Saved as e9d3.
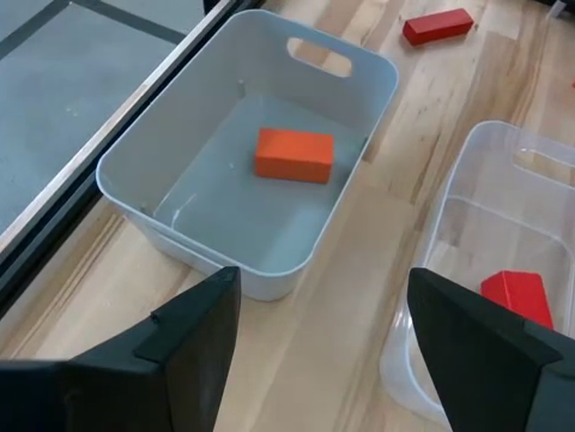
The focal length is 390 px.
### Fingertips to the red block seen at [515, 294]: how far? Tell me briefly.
Distance is 210 mm.

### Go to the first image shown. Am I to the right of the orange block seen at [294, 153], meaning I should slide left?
yep

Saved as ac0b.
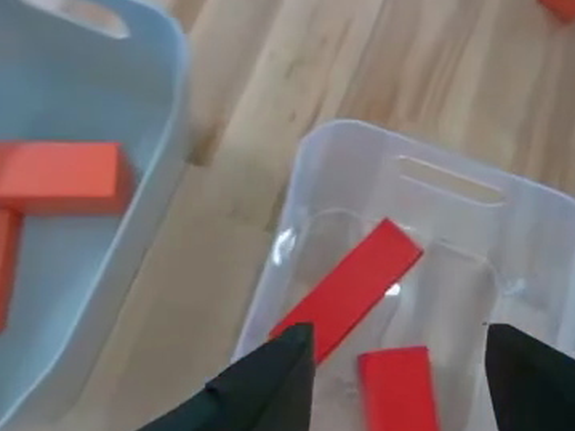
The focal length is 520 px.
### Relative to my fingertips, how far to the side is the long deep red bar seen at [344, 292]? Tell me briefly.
Best guess: 20 mm to the left.

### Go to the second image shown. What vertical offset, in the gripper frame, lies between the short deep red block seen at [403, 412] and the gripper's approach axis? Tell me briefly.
Go 97 mm down.

